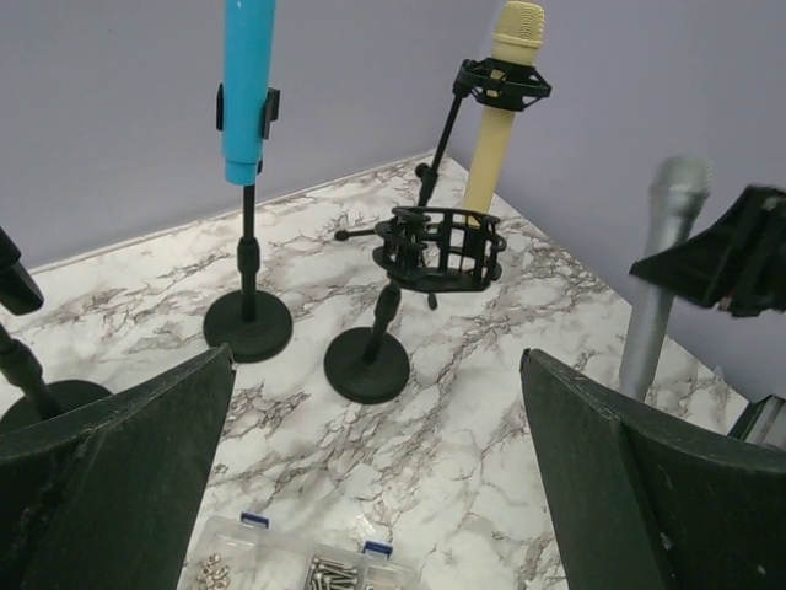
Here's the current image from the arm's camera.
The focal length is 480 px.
Query: If the blue microphone at (249, 19) slid steadily rightward across the picture while the grey microphone at (653, 307) stayed put, would their side-to-side gap shrink at first?
Result: yes
Query: In the camera view, does sliding the cream microphone at (520, 25) away from the blue microphone at (249, 19) mean moving it right or left?
Result: right
Query: From the camera's view, can you rule out the cream microphone at (520, 25) being to the left of the grey microphone at (653, 307)?
Result: no
